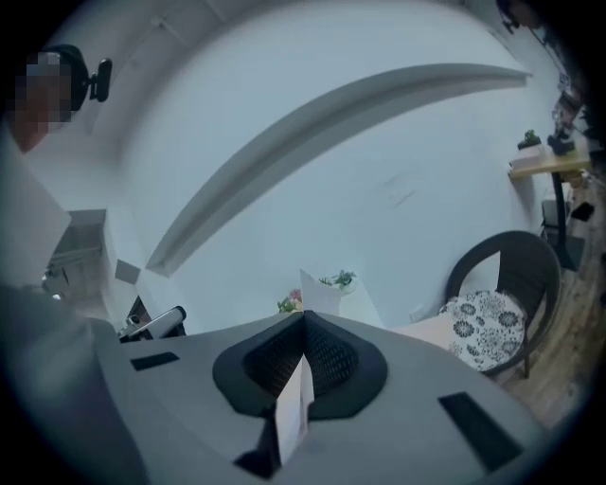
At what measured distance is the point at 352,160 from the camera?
1.899 ft

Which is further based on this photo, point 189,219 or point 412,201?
point 189,219

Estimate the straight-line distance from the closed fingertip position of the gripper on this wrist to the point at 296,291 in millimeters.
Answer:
578

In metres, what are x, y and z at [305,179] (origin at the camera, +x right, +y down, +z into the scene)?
(0.009, -0.285, 0.628)

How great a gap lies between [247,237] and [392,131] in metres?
0.903

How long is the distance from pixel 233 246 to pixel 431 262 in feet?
3.408

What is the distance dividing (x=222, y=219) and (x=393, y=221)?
0.869 metres

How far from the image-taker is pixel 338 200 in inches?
24.19

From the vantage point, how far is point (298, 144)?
609 millimetres

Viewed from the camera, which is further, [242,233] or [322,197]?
[242,233]

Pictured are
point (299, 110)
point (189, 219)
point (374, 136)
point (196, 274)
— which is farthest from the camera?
point (196, 274)

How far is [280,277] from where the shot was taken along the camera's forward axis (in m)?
0.711

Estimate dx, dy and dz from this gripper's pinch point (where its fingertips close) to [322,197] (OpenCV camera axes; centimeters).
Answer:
(9.2, -25.1, 51.8)

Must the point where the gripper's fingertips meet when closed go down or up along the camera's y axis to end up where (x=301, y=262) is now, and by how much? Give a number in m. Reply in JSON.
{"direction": "down", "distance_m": 0.050}

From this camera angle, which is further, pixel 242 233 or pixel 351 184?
pixel 242 233

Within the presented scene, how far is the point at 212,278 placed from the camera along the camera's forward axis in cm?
80.5

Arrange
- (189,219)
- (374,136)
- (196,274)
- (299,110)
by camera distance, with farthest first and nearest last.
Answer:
(196,274) → (189,219) → (374,136) → (299,110)

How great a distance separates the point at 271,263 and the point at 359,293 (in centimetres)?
43.5

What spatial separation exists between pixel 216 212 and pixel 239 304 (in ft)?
1.847

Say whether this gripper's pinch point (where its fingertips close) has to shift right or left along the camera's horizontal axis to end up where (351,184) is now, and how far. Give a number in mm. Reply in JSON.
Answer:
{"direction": "right", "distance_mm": 222}

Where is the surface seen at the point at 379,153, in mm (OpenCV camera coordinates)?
(348, -402, 552)

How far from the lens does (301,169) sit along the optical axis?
2.047 ft

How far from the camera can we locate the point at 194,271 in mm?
831

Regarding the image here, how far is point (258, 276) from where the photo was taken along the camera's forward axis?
73.5cm

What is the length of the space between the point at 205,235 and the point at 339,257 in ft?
2.542

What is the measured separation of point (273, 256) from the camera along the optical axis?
2.307ft

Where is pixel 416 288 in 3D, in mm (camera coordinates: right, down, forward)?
(573, 239, 598)
